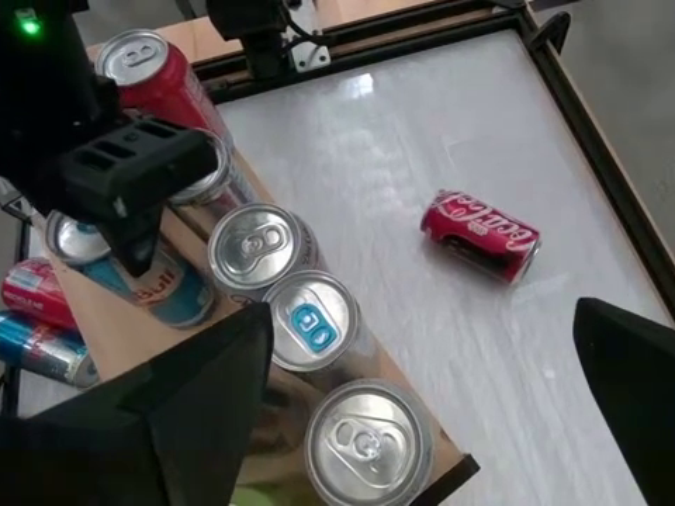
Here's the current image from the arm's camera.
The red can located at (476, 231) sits 47.3 centimeters from the camera.
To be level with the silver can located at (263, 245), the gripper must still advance 14.8 centimeters.
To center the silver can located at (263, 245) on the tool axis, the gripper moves 7.7 centimeters left and 3.2 centimeters down.
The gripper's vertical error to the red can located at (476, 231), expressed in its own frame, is 9.2 centimeters down.
